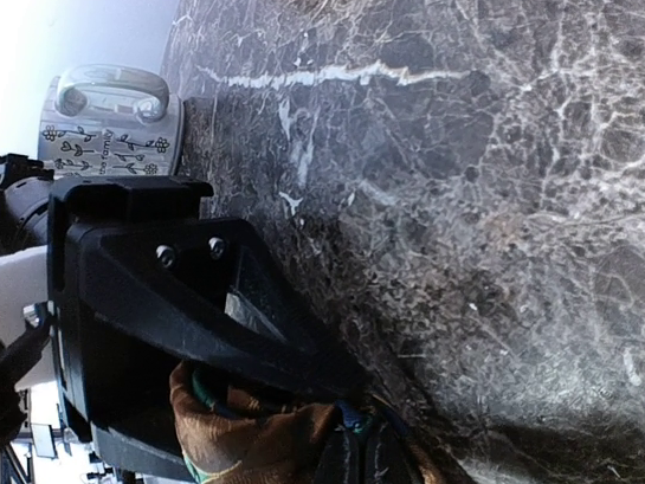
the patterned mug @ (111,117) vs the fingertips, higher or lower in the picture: Higher.
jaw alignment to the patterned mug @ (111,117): Left by 18.8 centimetres, then up by 5.7 centimetres.
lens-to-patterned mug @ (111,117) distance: 25.8 centimetres.
